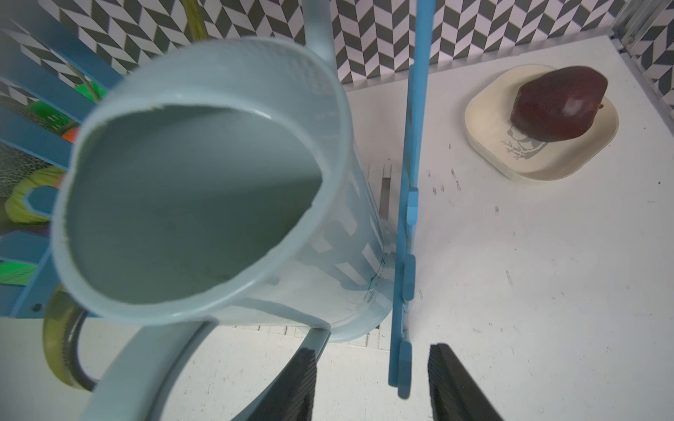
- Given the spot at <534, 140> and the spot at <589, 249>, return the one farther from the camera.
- the spot at <534, 140>
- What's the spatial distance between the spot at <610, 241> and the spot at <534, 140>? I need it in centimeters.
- 13.6 cm
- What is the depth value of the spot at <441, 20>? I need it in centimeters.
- 33.8 cm
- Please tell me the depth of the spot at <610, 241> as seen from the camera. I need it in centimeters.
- 25.5 cm
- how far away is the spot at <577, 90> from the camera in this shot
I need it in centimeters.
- 25.3 cm
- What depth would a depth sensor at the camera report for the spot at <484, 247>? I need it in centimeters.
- 27.2 cm
